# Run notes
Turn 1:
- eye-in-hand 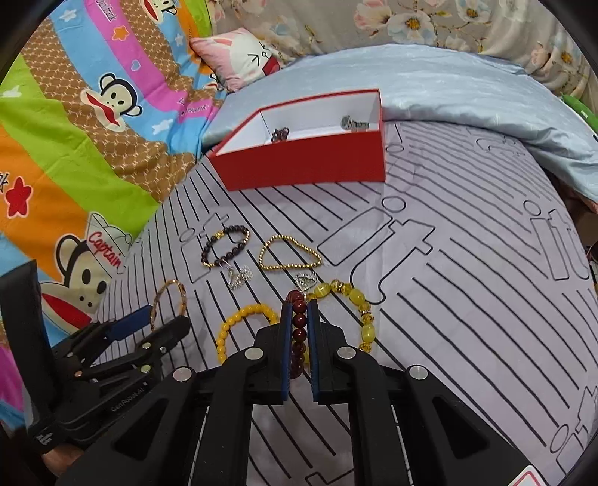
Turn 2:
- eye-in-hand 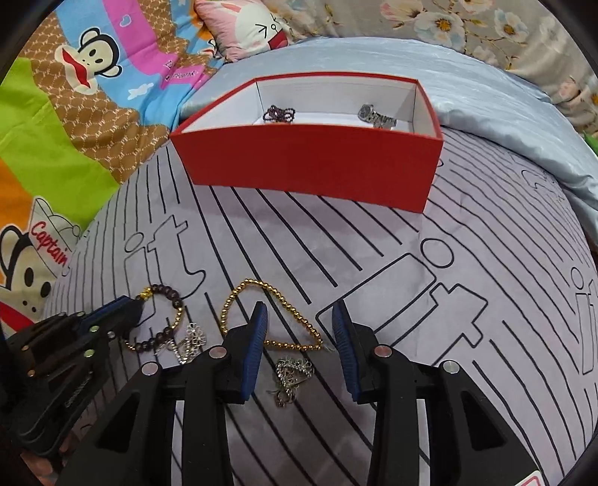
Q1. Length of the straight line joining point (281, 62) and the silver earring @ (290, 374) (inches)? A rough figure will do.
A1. About 25in

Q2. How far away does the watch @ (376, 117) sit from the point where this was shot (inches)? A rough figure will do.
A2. About 10in

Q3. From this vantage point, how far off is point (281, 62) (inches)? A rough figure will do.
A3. About 17in

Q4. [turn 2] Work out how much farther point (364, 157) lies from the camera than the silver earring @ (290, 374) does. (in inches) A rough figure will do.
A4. About 1in

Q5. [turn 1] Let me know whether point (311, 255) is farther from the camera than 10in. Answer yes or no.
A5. No

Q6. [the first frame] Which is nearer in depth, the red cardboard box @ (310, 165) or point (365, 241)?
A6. Point (365, 241)

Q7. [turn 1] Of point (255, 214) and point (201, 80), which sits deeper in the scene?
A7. Point (201, 80)

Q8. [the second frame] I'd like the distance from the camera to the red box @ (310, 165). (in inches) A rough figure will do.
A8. About 6in

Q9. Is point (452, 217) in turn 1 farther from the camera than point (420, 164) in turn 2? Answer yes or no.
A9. Yes

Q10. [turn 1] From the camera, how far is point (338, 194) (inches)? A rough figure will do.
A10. About 10in

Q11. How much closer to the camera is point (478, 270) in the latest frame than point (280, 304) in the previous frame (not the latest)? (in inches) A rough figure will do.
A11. 3in

